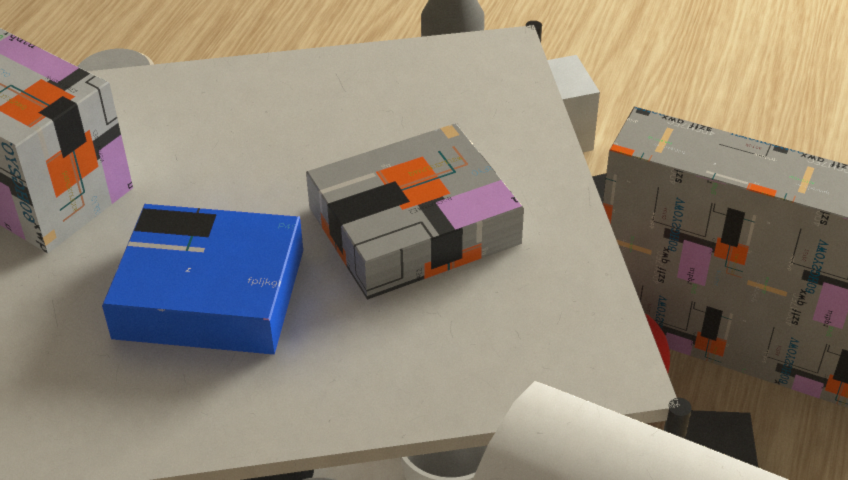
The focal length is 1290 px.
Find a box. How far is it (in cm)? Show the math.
Location: (414, 209)
Opposite edges: (329, 238), (498, 177)
Size in pixels = sqrt((498 - 329)**2 + (238 - 177)**2) = 180 px
Real size ~ 9.4 cm
Depth = focal length * real size / size in pixels = 1290 * 9.4 / 180 = 67.4 cm
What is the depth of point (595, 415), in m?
0.397
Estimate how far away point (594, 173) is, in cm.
119.7
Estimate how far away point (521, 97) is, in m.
0.766
